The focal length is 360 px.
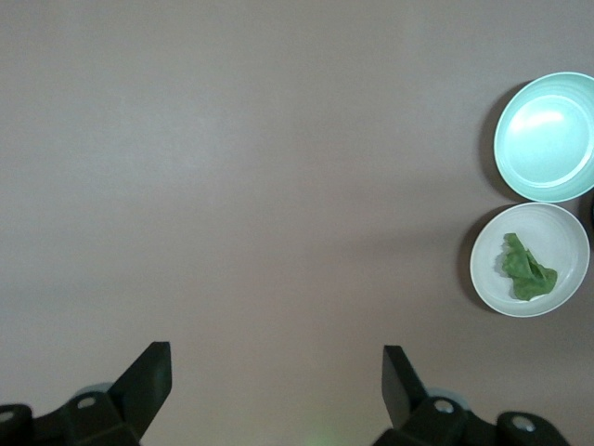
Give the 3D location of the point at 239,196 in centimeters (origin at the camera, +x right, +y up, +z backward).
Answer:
(-9.9, 5.0, -59.7)

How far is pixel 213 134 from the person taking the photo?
0.578 metres

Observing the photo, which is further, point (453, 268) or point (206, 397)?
point (206, 397)

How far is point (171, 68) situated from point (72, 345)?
515 millimetres

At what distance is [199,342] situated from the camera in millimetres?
646

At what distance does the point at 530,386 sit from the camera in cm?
66.4

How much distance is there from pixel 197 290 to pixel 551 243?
24.14 inches

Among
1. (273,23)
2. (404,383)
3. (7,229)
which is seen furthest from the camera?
(7,229)

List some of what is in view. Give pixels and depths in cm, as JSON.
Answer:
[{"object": "lettuce", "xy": [528, 269], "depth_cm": 58.7}, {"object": "beige plate", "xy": [488, 269], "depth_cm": 61.4}]

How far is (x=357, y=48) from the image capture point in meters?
0.556

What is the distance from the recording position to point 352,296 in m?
0.631

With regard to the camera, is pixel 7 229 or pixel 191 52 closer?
pixel 191 52

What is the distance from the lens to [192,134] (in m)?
0.578

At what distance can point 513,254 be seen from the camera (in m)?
0.594

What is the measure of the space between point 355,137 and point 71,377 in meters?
0.667

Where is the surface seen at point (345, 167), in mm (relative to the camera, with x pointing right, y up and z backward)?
(75, 97, -589)

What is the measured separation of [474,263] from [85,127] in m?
0.677

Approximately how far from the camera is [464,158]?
1.927ft
